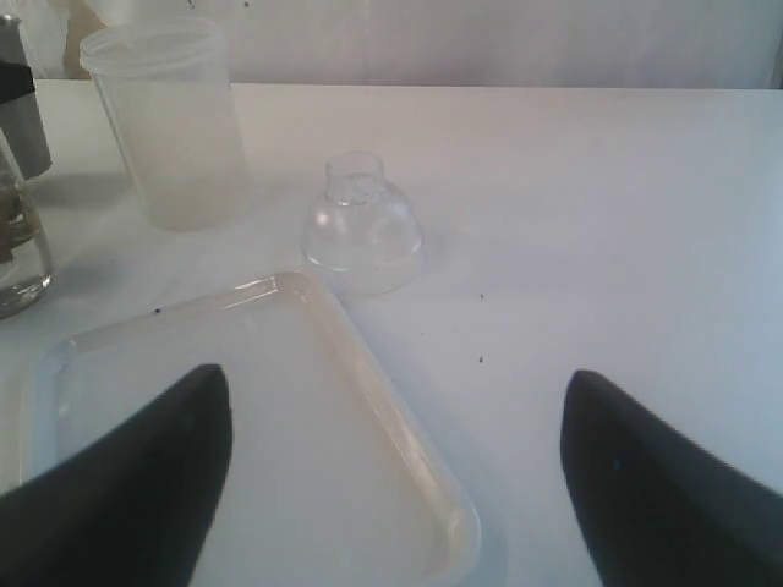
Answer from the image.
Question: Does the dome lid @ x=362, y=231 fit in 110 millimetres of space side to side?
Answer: yes

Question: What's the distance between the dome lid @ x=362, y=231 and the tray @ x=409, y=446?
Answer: 149 millimetres or so.

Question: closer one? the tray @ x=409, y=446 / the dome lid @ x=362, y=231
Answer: The nearer one is the tray.

